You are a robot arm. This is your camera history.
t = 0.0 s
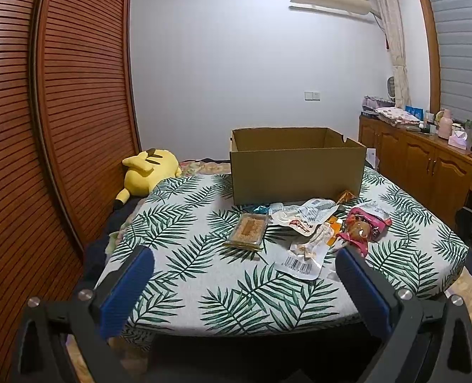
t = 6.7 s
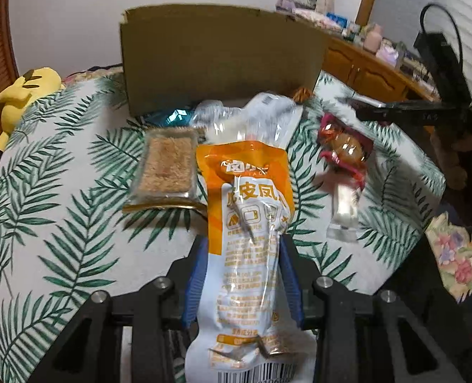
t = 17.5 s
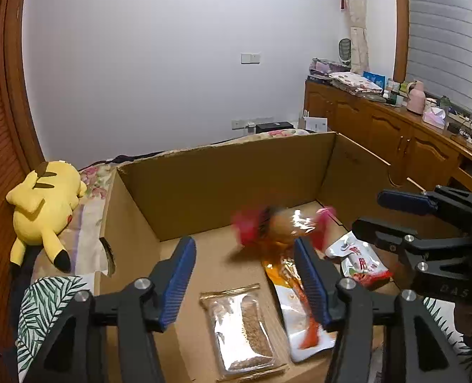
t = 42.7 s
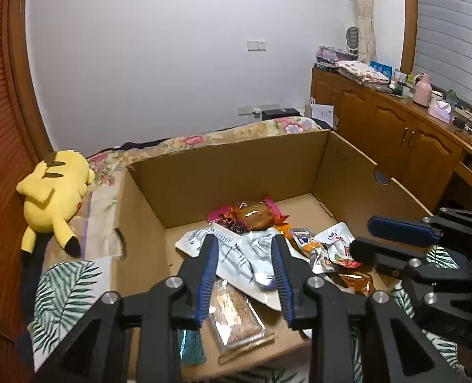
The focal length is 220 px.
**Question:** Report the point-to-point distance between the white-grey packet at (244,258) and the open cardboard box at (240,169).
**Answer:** 123 millimeters

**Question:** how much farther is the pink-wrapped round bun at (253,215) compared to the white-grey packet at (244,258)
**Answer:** 57 millimeters

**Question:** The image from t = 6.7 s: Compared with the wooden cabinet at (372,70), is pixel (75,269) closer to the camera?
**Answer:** Yes

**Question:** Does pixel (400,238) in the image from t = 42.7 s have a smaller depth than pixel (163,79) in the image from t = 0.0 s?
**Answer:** Yes

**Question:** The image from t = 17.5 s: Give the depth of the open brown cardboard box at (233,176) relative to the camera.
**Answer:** 274 millimeters

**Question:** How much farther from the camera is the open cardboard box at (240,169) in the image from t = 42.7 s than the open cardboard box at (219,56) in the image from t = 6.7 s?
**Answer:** 78 millimeters

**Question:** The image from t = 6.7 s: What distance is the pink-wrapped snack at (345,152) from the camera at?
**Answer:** 207 millimeters

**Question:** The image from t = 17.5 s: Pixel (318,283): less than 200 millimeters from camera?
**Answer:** Yes

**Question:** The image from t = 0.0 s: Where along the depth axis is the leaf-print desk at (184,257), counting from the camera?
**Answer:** 335 millimeters

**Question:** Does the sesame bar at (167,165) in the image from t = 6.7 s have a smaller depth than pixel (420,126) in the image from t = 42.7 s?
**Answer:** Yes

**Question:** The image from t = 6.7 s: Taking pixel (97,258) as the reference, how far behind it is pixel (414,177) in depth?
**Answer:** 116 millimeters

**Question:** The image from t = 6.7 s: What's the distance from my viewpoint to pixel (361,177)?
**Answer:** 195 millimeters

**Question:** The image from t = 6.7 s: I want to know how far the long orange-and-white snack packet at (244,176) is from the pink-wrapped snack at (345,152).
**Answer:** 135 millimeters

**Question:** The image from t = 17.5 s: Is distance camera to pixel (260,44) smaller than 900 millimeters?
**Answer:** No

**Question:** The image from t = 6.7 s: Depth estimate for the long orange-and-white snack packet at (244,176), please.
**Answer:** 136 millimeters

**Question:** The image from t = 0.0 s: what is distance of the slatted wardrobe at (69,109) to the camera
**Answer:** 604 millimeters

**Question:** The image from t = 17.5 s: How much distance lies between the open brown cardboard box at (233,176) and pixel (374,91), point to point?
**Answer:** 1634 millimeters

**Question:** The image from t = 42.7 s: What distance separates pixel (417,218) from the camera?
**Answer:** 184 millimeters

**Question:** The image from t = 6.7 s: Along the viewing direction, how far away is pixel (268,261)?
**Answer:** 111 millimeters

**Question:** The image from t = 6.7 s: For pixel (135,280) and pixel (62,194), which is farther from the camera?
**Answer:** Pixel (62,194)

